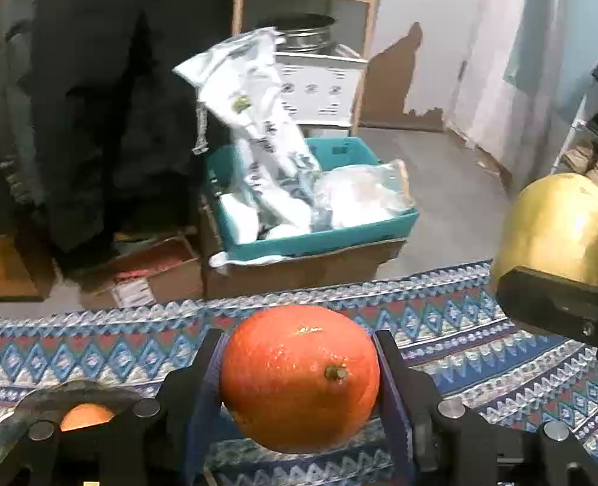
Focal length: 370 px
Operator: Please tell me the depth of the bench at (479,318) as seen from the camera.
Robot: 47.1 cm.
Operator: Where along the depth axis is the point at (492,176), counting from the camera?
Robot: 161.7 cm.
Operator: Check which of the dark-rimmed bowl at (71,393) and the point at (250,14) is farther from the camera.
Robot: The point at (250,14).
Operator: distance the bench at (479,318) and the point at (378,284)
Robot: 16.4 cm.
